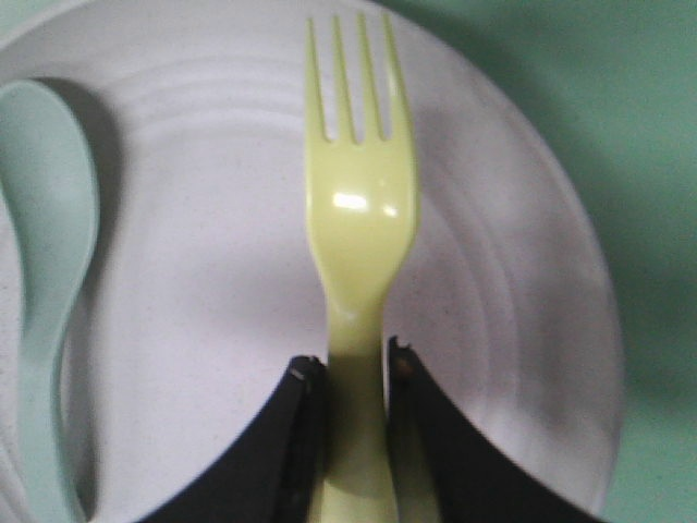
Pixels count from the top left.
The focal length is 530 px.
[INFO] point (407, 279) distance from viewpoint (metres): 0.173
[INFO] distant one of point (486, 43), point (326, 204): point (486, 43)
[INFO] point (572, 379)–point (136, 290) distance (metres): 0.140
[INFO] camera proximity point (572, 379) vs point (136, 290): point (572, 379)
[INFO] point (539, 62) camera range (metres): 0.163
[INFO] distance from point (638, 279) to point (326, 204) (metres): 0.109
